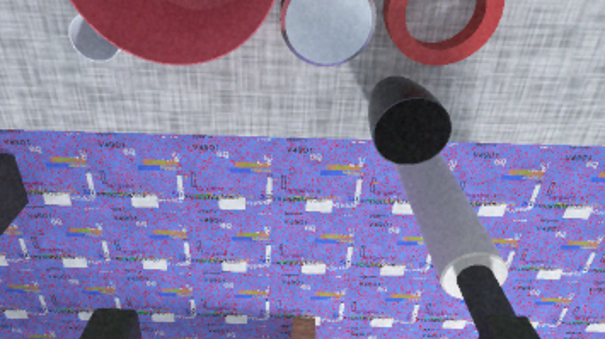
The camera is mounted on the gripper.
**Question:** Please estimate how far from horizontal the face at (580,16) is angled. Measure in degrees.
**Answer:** 0

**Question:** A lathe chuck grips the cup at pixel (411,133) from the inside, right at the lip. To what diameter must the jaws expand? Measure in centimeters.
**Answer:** 7

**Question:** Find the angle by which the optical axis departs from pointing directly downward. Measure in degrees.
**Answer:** 34

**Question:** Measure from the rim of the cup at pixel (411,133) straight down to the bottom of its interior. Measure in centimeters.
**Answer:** 8

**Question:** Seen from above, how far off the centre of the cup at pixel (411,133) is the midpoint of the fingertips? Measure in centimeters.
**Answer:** 17

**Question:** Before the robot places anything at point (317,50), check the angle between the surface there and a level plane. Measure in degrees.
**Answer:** 0

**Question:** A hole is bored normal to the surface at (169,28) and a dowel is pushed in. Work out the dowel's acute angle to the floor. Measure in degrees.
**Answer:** 11

